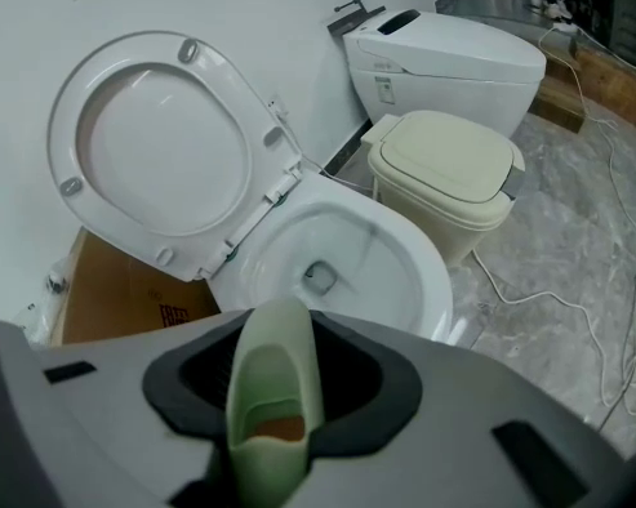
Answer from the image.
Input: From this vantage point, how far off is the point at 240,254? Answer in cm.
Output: Estimated at 39.9 cm.
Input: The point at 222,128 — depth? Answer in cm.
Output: It's about 25.0 cm away.
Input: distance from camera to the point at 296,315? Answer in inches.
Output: Depth: 4.1 in.
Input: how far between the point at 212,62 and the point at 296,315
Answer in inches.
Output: Roughly 13.6 in.
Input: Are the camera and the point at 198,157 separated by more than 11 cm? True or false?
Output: True
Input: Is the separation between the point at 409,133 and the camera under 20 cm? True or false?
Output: False
